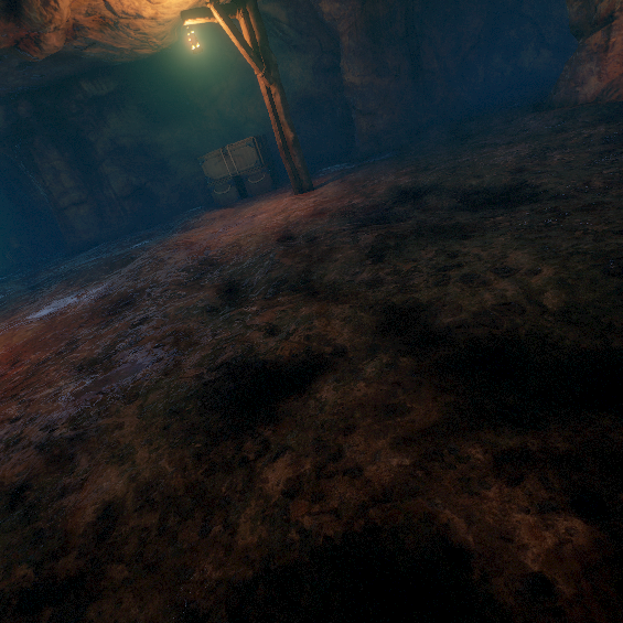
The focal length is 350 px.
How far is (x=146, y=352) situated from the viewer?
3783mm

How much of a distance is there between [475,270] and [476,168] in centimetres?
376

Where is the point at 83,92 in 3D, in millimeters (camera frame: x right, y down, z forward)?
(-7717, -7415, 12196)

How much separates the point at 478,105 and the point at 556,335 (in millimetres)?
16243

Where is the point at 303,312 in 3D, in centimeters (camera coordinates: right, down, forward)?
(-7, 1, 348)

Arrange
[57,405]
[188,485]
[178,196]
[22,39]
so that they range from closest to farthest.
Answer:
[188,485] → [57,405] → [22,39] → [178,196]

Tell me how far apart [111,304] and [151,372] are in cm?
308

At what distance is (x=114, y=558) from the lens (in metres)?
1.73

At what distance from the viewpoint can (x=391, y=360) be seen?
7.99ft

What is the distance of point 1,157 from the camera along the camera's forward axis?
14.1 m

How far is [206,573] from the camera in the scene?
1.53 m

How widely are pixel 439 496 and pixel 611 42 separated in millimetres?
9635

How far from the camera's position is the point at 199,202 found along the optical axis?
47.9 ft

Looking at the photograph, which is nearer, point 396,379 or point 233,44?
point 396,379

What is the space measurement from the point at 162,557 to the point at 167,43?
38.8ft

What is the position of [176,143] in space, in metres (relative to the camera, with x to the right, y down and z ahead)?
(-5.80, -7.22, 15.46)

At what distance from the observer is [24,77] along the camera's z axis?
10570mm

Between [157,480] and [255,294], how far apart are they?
251 cm

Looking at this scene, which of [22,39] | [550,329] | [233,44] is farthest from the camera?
[233,44]

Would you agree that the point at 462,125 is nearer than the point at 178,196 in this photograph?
Yes

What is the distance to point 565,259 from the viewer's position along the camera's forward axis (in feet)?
8.98

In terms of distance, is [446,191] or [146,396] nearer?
[146,396]

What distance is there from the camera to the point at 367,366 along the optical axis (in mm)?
2447
